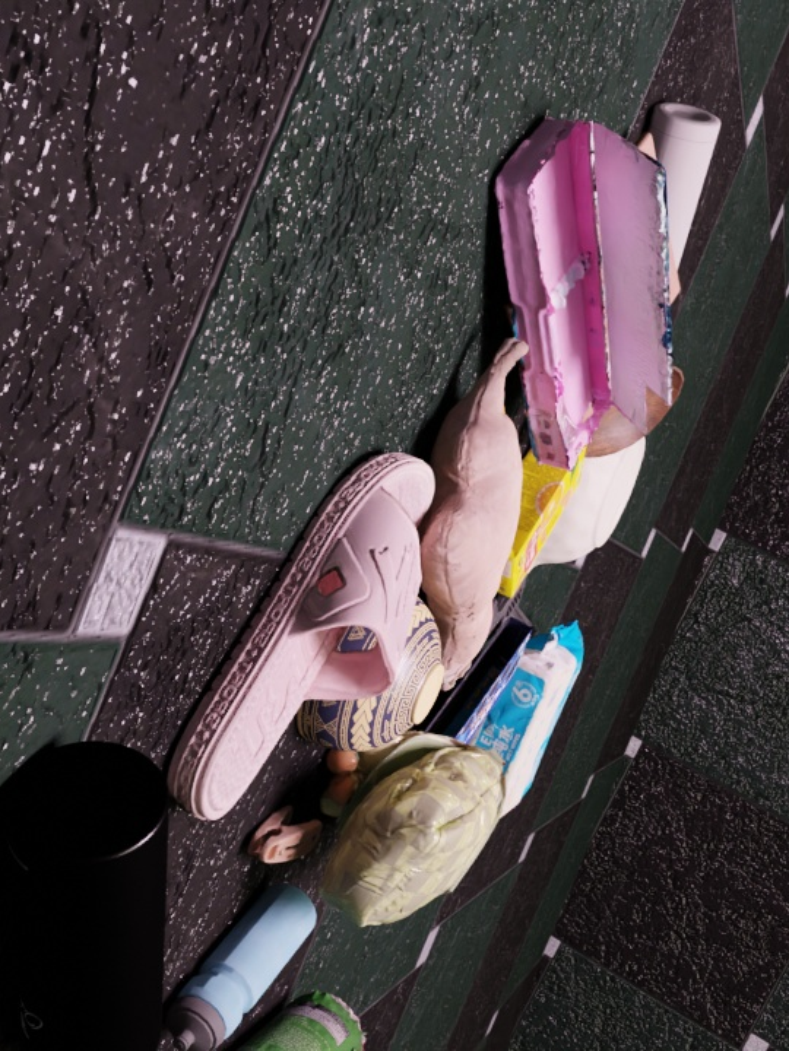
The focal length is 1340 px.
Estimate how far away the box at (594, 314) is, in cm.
84.0
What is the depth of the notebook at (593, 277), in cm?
97.2
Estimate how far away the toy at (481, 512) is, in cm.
91.8
